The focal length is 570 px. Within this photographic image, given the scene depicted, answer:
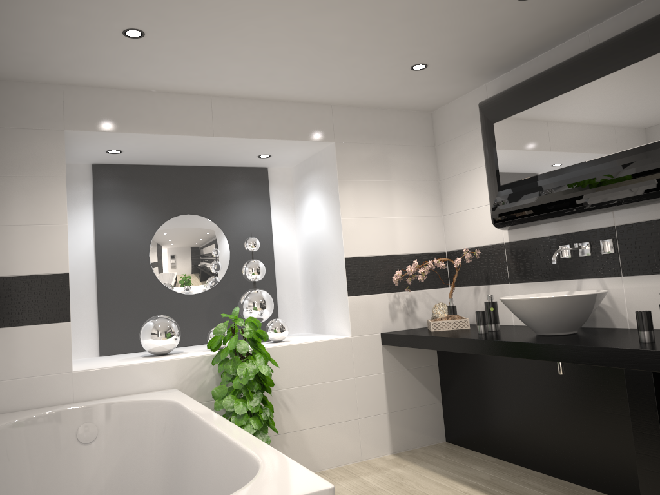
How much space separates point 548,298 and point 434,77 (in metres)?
1.69

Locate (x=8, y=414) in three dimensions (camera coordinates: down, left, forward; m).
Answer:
(0.97, 1.69, 3.00)

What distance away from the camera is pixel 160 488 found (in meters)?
2.97

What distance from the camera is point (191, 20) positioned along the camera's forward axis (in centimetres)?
276

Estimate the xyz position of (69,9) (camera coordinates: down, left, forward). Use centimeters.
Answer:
(-98, 117, 257)

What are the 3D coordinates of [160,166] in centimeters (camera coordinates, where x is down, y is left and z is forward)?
(-48, 130, 440)

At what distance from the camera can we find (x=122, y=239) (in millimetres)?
4208

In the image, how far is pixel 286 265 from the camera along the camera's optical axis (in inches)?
188

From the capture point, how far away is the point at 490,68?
3.72 m

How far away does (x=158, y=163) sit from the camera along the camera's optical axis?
435cm

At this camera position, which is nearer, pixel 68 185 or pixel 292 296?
pixel 68 185

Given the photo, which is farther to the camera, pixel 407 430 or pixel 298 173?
pixel 298 173

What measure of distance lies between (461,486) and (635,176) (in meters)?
1.95

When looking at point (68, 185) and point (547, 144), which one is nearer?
point (547, 144)

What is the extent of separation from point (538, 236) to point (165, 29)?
2.50 metres

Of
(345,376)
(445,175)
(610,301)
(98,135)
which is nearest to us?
(610,301)

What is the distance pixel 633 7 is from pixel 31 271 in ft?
11.6

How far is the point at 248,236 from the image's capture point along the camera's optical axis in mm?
4633

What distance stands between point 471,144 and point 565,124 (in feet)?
3.62

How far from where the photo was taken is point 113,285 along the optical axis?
4.14 meters

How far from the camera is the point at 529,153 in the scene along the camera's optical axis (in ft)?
10.9

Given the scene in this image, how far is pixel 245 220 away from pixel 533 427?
259 cm

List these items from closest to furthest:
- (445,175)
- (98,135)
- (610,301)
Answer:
(610,301)
(98,135)
(445,175)
